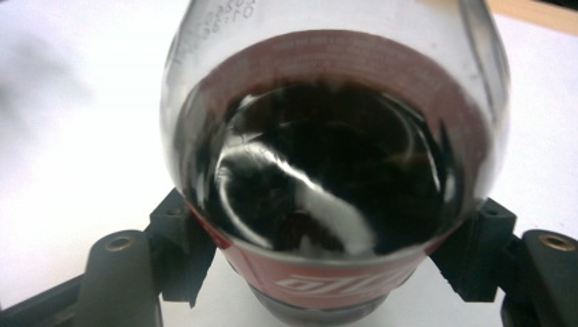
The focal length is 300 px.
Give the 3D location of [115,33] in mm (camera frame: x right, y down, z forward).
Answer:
(-191, -145, 324)

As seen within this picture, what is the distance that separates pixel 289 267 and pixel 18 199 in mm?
235

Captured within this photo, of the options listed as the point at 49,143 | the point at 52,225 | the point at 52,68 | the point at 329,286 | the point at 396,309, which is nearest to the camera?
the point at 329,286

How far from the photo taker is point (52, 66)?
295mm

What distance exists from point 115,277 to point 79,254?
0.156 meters

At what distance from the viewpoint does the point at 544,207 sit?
17.6cm

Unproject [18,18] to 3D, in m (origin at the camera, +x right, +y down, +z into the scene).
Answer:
(-0.322, -0.174, 0.352)

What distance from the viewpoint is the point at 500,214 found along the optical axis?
71mm

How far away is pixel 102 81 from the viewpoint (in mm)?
275

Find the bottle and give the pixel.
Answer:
[334, 157]

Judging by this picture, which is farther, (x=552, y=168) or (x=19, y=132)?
(x=19, y=132)

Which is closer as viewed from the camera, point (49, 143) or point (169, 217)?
point (169, 217)

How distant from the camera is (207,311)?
0.510ft

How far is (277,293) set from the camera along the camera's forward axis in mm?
76

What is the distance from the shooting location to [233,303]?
15.7cm

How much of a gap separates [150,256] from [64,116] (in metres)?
0.254

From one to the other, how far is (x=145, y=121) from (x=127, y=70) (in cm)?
8.1

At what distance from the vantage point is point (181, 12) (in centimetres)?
34.1
